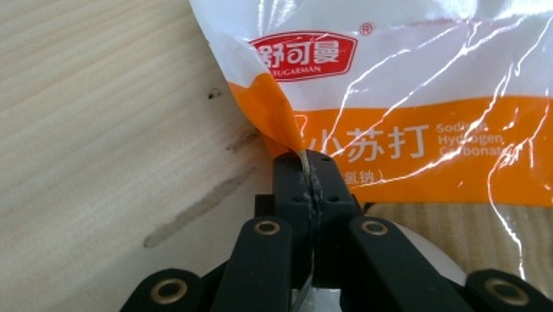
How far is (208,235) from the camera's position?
0.370 feet

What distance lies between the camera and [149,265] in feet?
0.35

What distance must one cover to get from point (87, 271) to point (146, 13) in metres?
0.11

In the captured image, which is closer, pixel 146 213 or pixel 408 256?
pixel 408 256

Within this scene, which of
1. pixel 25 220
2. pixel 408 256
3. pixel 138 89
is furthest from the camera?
pixel 138 89

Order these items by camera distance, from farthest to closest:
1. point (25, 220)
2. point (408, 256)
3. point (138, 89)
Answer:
point (138, 89) → point (25, 220) → point (408, 256)

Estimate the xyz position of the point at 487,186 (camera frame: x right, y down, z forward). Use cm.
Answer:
(8.0, 1.2, 11.9)

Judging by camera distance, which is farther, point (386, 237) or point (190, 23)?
point (190, 23)

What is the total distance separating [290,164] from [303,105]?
34 millimetres

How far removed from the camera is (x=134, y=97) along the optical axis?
0.418ft

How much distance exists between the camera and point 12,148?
0.11 meters

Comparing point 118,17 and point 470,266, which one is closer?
point 470,266

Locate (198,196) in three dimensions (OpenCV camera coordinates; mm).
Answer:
(-30, 15, 117)

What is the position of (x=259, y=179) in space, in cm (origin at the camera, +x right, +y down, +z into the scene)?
(-0.7, 0.9, 12.4)

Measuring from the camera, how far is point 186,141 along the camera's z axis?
124 mm

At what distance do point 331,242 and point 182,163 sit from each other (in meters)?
0.07

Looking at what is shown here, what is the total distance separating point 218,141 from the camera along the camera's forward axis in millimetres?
127

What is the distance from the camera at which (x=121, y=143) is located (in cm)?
12.0

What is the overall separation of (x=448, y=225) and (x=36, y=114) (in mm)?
158

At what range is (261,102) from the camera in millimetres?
100

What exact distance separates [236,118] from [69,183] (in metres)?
0.07

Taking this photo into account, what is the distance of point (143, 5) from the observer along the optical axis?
14.5cm
